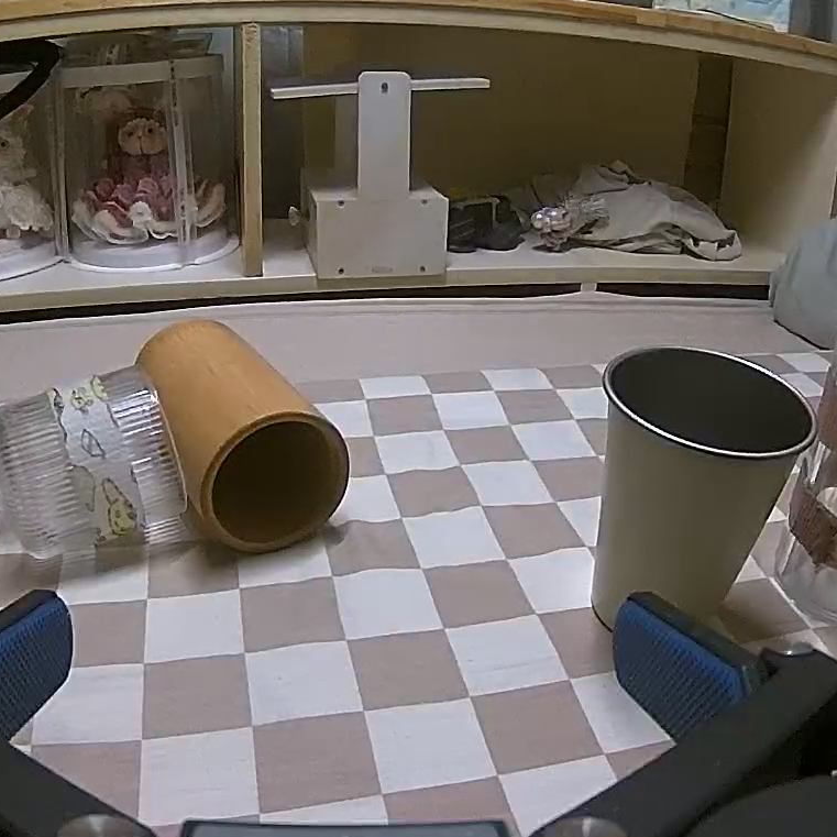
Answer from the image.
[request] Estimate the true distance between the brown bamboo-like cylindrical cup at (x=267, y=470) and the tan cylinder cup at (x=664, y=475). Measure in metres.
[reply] 0.189 metres
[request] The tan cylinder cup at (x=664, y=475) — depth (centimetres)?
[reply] It's about 26.8 centimetres away.
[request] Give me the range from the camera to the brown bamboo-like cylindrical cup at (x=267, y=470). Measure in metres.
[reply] Depth: 0.388 metres.
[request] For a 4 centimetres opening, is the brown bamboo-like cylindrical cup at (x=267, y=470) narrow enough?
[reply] Nope
